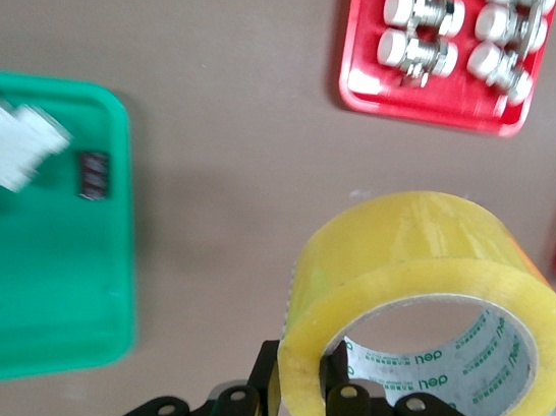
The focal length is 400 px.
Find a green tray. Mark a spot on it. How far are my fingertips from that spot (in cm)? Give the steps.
Where the fingertips would meet: pixel (304, 362), depth ~ 16.4 cm
Green tray: pixel (66, 244), depth ~ 45.1 cm
Forward = object depth - fingertip depth = 45.1 - 16.4 = 28.7 cm
Right of the fingertips ~ -29.2 cm
Down from the fingertips ~ -2.7 cm
Distance = sqrt(forward**2 + right**2 + down**2) = sqrt(28.7**2 + (-29.2)**2 + (-2.7)**2) = 41.0 cm
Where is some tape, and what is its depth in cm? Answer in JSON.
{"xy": [403, 249], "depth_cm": 12.9}
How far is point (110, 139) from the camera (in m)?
0.434
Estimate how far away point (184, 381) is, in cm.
56.0
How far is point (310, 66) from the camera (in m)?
0.500
